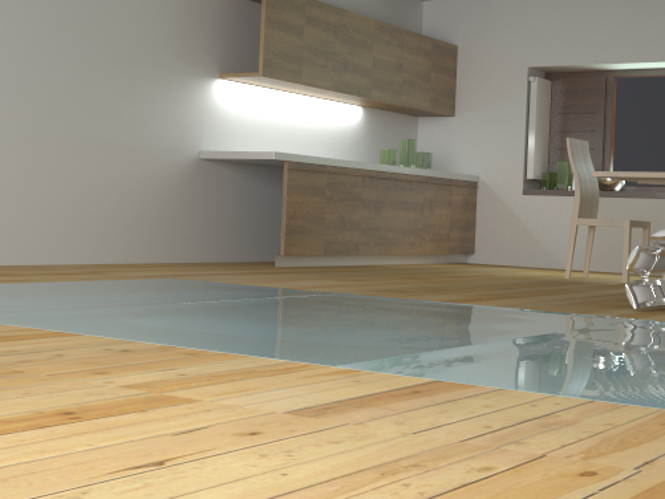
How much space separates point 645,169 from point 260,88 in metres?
3.65

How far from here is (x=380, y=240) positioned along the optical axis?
935 centimetres

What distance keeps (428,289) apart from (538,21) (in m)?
4.88

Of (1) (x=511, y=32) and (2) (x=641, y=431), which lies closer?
(2) (x=641, y=431)

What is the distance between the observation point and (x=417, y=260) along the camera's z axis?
1005 centimetres

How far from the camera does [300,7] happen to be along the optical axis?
8.68 meters

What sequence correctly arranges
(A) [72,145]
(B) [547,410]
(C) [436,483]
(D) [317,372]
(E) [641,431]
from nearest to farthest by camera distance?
(C) [436,483] < (E) [641,431] < (B) [547,410] < (D) [317,372] < (A) [72,145]

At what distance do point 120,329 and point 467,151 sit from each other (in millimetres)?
7631

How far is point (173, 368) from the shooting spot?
2.77 meters

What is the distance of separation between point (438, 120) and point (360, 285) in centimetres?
485

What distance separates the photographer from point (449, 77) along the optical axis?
35.4 ft

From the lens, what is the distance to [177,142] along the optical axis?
8.14 meters

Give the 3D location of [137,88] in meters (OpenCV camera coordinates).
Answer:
(-1.30, -1.08, 7.77)

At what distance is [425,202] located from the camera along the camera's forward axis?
9.97 m

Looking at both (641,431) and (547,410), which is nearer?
(641,431)

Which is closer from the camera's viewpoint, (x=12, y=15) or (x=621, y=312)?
(x=621, y=312)

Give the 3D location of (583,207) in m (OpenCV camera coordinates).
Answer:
(1.81, -0.30, 8.56)

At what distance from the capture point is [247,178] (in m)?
8.87

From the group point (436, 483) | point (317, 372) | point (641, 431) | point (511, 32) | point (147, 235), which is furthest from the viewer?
point (511, 32)

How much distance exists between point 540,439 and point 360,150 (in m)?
8.27

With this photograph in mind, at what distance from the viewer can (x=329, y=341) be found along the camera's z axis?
351 centimetres

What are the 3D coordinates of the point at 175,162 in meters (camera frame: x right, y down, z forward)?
(-1.09, -0.61, 8.15)

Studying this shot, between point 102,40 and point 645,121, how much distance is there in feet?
17.0
